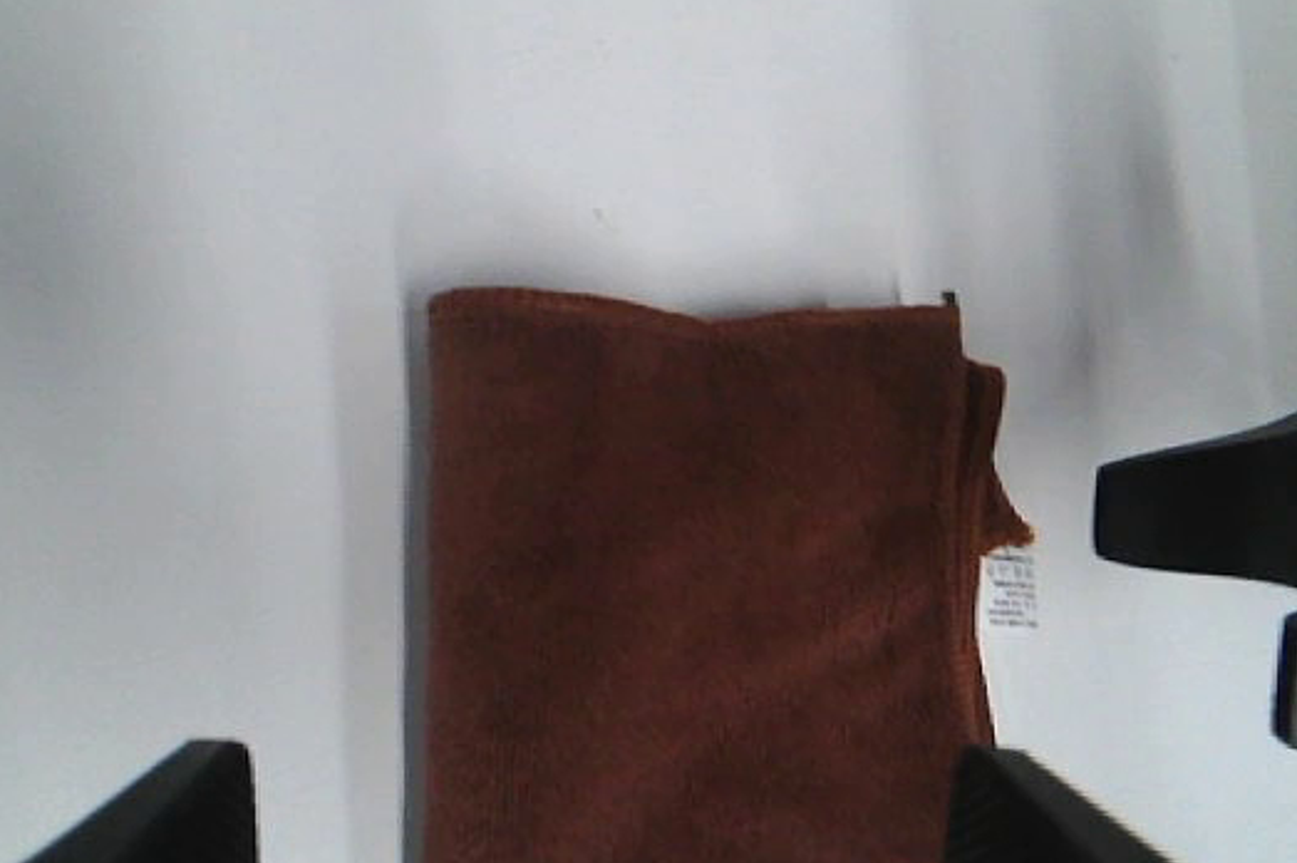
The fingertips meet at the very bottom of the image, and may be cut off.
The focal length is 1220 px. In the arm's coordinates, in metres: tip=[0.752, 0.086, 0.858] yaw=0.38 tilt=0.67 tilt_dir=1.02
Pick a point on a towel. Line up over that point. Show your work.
Towel: at (703, 653)
Spot straight below the gripper: (223, 682)
Error right in the picture ≈ 0.108 m
Error up in the picture ≈ 0.002 m
Picture right, in the arm's axes = (cos(yaw), sin(yaw)) = (cos(0.38), sin(0.38)) = (0.929, 0.371)
Picture up, in the arm's axes = (-sin(yaw), cos(yaw)) = (-0.371, 0.929)
Move = error right * picture right + error up * picture up = 0.108 * (0.929, 0.371) + 0.002 * (-0.371, 0.929) = (0.100, 0.042) m
New position = tip + move = (0.752, 0.086) + (0.100, 0.042) = (0.852, 0.128) m
Length of the move = sqrt(0.100^2 + 0.042^2) = 0.108 m
Lined up before the move (within 0.02 m)? 0.108 >= 0.02, so no
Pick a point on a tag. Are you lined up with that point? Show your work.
Tag: at (1015, 606)
Spot straight below the gripper: (223, 682)
Error right in the picture ≈ 0.222 m
Error up in the picture ≈ 0.011 m
Picture right, in the arm's axes = (cos(yaw), sin(yaw)) = (cos(0.38), sin(0.38)) = (0.929, 0.371)
Picture up, in the arm's axes = (-sin(yaw), cos(yaw)) = (-0.371, 0.929)
Move = error right * picture right + error up * picture up = 0.222 * (0.929, 0.371) + 0.011 * (-0.371, 0.929) = (0.202, 0.093) m
New position = tip + move = (0.752, 0.086) + (0.202, 0.093) = (0.954, 0.179) m
Length of the move = sqrt(0.202^2 + 0.093^2) = 0.222 m
Lined up (within 0.02 m)? 0.222 >= 0.02, so no
